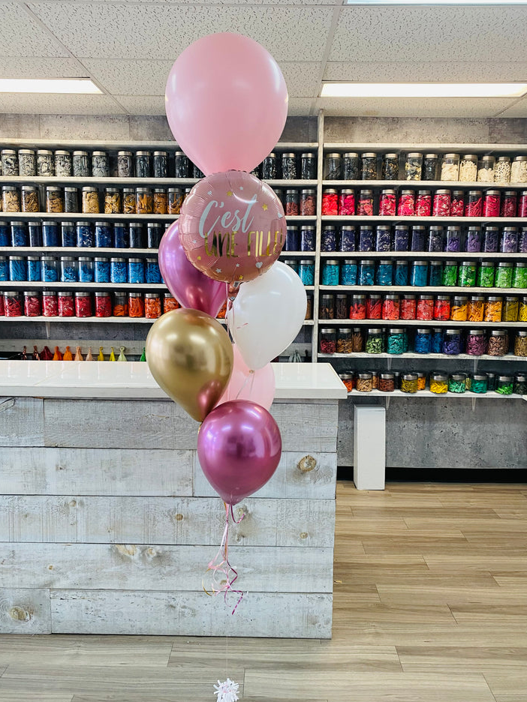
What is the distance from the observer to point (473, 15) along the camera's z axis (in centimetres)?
207

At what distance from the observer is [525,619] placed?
2.35 meters

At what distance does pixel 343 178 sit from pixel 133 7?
182 centimetres

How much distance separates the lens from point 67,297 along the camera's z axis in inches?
145

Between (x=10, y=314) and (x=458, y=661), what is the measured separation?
324cm

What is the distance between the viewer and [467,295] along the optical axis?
368 cm

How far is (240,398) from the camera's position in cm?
161

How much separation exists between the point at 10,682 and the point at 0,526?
0.54 m

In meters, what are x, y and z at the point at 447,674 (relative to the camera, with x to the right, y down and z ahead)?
(0.66, 1.17, 2.01)

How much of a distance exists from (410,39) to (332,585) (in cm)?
225

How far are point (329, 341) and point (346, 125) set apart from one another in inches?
57.5

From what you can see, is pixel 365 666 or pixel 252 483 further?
pixel 365 666

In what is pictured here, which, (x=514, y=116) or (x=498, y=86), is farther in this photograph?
(x=514, y=116)

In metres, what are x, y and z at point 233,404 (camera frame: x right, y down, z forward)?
(-0.08, 0.14, 1.46)

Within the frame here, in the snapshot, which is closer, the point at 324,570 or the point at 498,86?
the point at 324,570

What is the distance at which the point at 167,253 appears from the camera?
1536mm

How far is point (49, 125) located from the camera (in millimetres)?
3744

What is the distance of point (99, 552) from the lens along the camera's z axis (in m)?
2.14

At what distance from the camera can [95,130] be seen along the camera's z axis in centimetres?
375

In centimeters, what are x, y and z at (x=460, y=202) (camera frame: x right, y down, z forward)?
(126, -96, 354)

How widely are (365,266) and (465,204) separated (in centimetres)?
80

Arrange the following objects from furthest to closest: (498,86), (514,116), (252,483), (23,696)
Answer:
(514,116) > (498,86) > (23,696) > (252,483)

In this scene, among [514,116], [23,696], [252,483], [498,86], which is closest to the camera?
[252,483]
